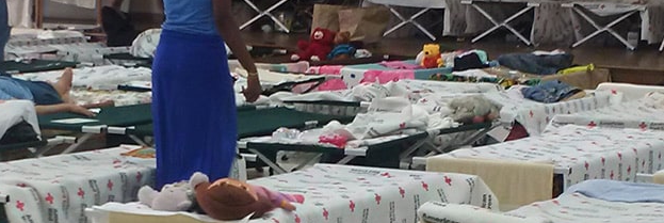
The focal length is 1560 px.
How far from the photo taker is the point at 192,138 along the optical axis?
212 inches

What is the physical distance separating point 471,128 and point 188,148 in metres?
1.92

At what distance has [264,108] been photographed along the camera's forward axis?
7642 mm

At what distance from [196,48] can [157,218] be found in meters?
0.93

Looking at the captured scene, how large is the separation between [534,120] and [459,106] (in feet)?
2.23

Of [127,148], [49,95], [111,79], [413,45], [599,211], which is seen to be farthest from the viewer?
[413,45]

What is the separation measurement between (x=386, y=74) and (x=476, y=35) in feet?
18.9

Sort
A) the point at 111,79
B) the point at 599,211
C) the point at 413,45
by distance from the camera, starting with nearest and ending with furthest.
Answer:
1. the point at 599,211
2. the point at 111,79
3. the point at 413,45

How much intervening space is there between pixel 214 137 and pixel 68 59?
6343 mm

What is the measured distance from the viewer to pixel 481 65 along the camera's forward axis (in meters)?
9.94

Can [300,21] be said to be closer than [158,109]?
No

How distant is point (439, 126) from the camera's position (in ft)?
22.2

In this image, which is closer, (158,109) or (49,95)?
(158,109)

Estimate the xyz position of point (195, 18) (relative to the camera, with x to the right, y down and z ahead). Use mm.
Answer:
(-470, -320, 5376)

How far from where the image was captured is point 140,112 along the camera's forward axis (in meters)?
7.35

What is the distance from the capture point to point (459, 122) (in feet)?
22.9

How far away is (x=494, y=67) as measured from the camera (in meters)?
9.90

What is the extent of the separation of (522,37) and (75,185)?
9.80m

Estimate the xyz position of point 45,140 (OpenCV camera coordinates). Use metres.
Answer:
(-1.17, 0.12, 6.34)

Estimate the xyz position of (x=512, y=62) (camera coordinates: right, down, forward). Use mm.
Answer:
(1122, -306, 9845)

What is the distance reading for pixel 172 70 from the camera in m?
5.40

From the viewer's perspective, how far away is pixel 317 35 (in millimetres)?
11731

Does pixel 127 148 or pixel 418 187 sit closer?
pixel 418 187
